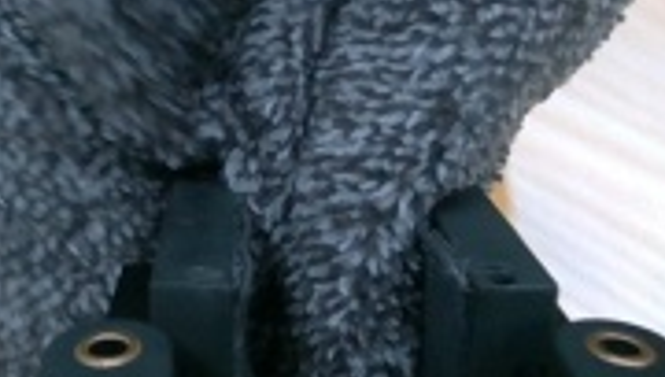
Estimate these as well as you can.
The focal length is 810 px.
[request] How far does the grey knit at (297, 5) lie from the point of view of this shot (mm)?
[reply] Estimated at 85 millimetres.
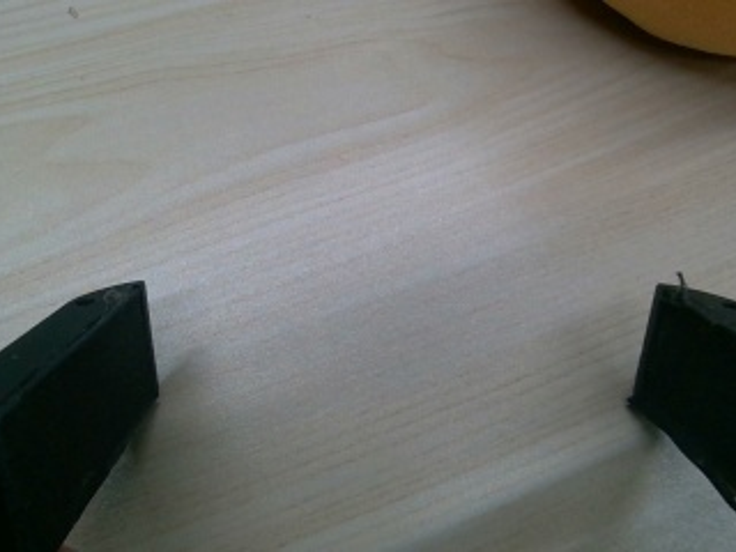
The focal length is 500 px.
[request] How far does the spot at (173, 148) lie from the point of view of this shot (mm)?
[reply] Estimated at 126 millimetres.
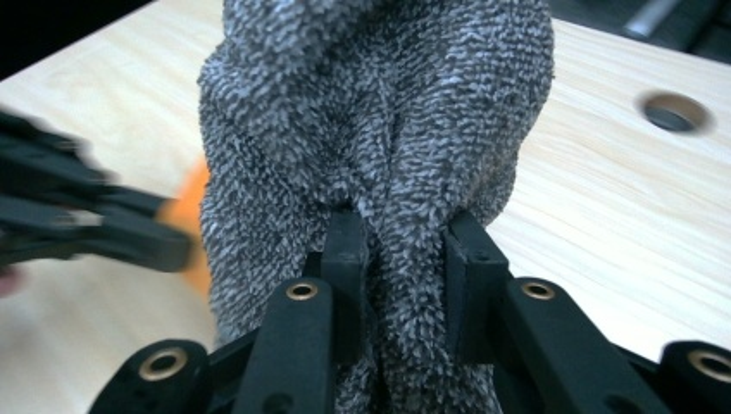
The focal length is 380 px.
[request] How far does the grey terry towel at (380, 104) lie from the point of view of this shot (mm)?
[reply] Estimated at 90 millimetres.
